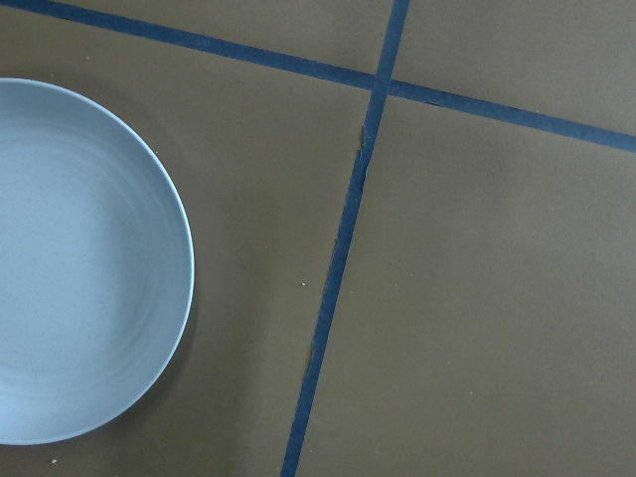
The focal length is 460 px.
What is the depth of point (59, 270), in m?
0.305
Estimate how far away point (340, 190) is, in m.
0.308
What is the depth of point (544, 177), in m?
0.306
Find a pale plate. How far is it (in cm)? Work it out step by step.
Pixel: (97, 257)
Opposite edges: (96, 104), (96, 426)
Size in pixels = 426 − 104 = 322 px
Physical size ≈ 20.3 cm
Depth = focal length × physical size / size in pixels = 460 × 20.3 / 322 = 29.0 cm
